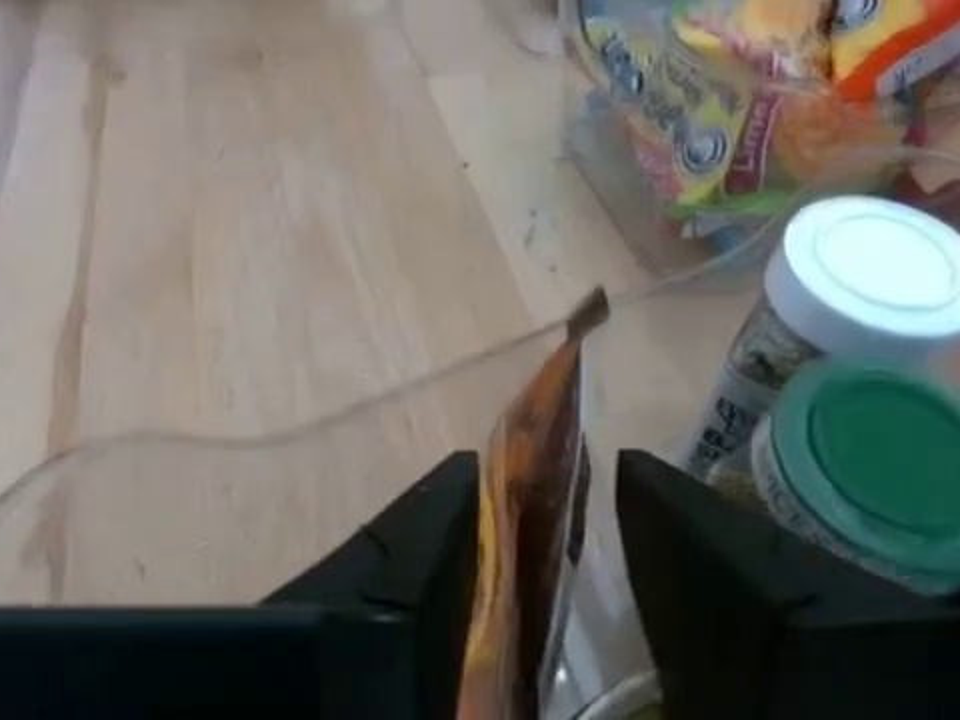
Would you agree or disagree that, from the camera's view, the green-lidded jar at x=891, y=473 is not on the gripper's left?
agree

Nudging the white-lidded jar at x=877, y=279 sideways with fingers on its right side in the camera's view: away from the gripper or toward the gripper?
toward the gripper

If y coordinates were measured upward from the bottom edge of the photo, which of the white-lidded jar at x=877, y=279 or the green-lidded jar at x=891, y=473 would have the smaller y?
the green-lidded jar

